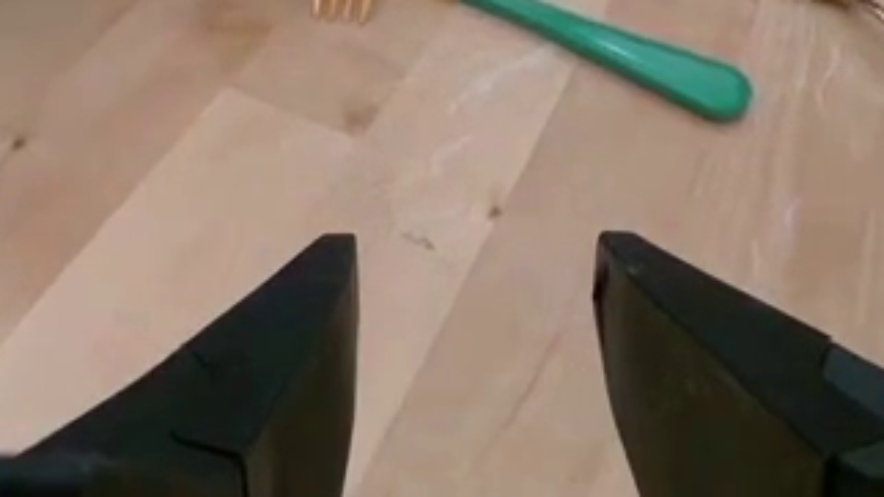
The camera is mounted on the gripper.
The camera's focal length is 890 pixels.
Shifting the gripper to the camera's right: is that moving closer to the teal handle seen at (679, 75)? Yes
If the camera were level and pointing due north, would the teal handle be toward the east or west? East
